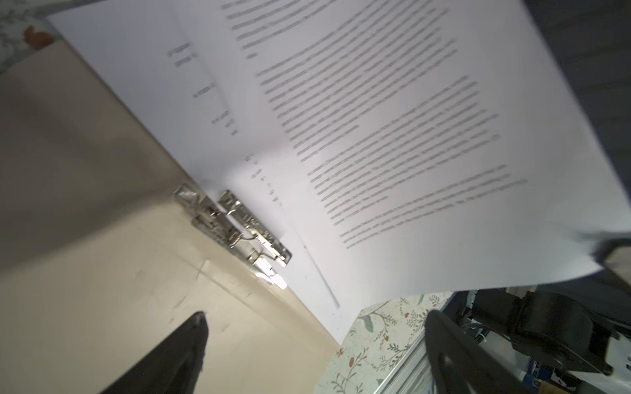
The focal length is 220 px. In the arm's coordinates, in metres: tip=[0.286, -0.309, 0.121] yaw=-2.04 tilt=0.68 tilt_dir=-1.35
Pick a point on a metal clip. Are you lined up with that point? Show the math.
Metal clip: pixel (211, 220)
Going straight down, the gripper lands at: (248, 258)
Gap right in the picture ≈ -0.026 m
Gap up in the picture ≈ 0.031 m
Picture right, in the arm's axes = (cos(yaw), sin(yaw)) = (cos(-2.04), sin(-2.04)) = (-0.452, -0.892)
Picture up, in the arm's axes = (-sin(yaw), cos(yaw)) = (0.892, -0.452)
Move = gap right × picture right + gap up × picture up = -0.026 × (-0.452, -0.892) + 0.031 × (0.892, -0.452) = (0.039, 0.009) m
New position = tip + move = (0.286, -0.309) + (0.039, 0.009) = (0.325, -0.300) m
Length of the move = √(0.039² + 0.009²) = 0.040 m
Lined up (within 0.02 m)? 0.040 ≥ 0.02, so no
